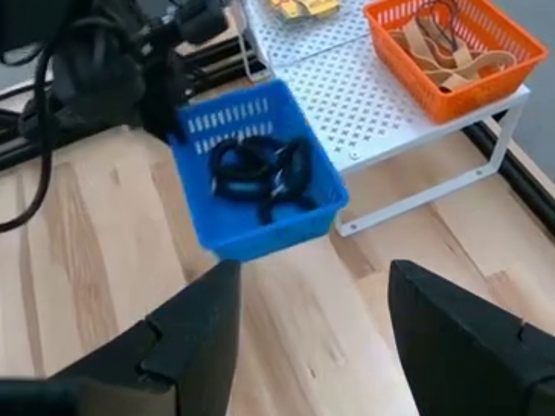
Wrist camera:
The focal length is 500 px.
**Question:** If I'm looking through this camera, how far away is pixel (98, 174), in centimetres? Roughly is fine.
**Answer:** 69 cm

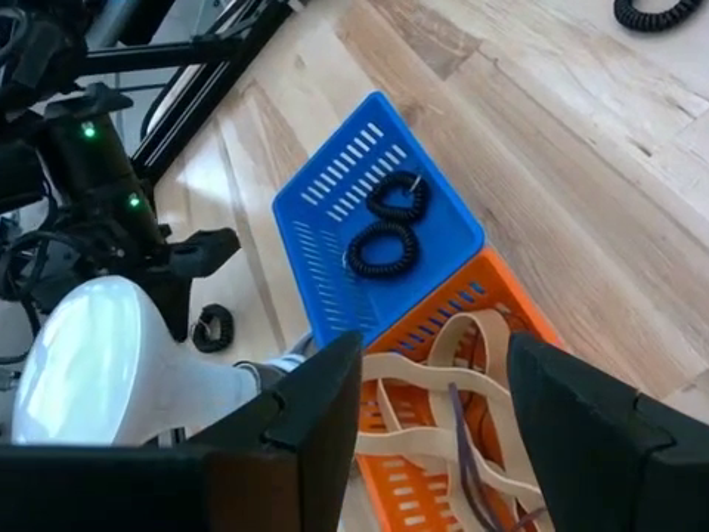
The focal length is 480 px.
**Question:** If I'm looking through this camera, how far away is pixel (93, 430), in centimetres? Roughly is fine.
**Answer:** 19 cm

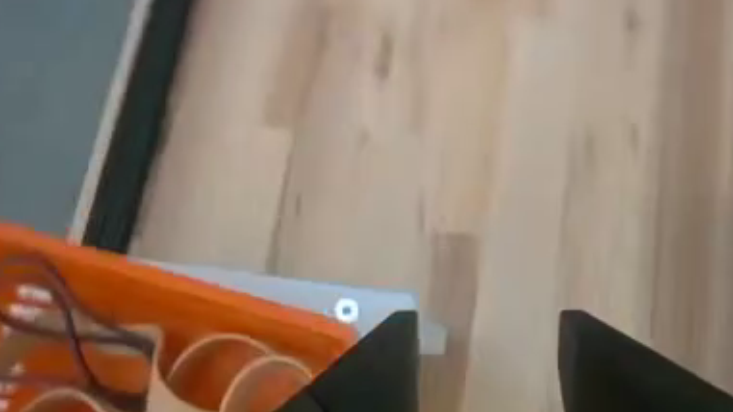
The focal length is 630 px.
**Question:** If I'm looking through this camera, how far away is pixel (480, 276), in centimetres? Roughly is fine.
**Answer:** 36 cm

